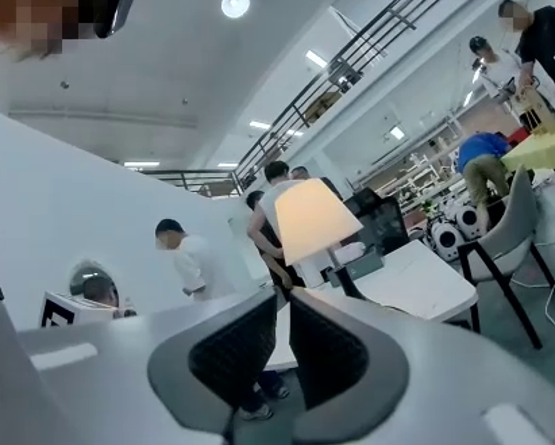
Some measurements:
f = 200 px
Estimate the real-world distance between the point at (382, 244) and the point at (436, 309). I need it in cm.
121.5

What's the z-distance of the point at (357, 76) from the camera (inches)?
114.7

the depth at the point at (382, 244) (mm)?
1413

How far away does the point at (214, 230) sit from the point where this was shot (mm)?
2731

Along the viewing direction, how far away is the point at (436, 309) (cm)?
30.2

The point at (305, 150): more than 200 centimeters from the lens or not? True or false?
true

